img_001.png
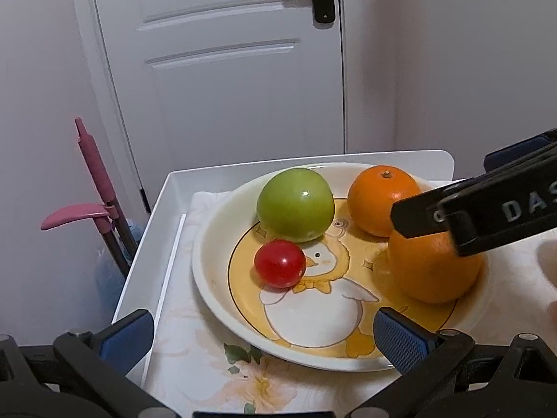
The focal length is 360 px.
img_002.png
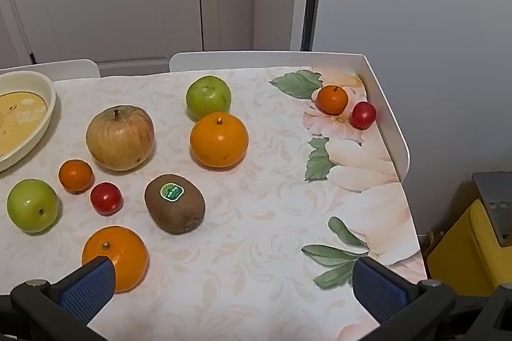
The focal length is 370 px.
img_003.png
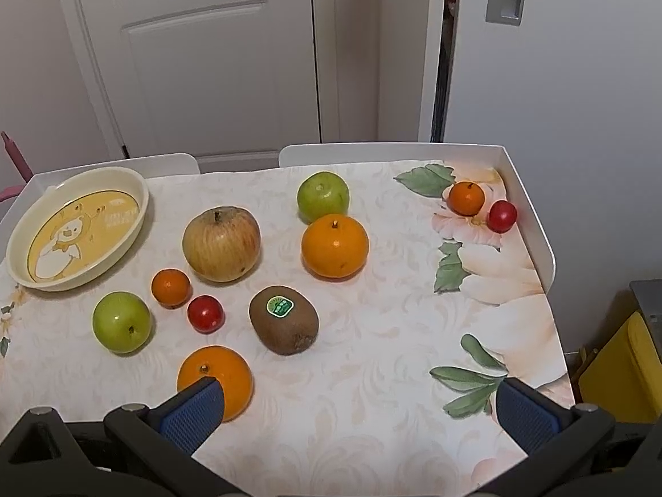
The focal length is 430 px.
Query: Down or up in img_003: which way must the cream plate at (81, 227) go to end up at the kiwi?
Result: down
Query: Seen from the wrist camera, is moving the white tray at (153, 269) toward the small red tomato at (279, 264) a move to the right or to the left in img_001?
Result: right
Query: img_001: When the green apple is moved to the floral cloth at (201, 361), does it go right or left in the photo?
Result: left
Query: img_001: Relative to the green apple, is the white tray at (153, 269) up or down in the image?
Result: down
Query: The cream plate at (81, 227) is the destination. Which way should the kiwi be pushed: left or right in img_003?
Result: left
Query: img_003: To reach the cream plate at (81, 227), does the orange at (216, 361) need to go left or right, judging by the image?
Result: left
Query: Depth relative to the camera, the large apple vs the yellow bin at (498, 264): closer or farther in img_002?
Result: closer
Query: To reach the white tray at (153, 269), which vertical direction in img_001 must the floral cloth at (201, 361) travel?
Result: up
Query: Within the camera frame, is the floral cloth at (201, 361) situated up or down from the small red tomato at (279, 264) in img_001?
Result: down
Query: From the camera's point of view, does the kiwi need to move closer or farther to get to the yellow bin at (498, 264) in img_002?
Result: farther
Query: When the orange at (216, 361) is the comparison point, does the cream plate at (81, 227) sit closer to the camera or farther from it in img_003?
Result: farther
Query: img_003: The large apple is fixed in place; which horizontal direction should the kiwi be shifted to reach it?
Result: left
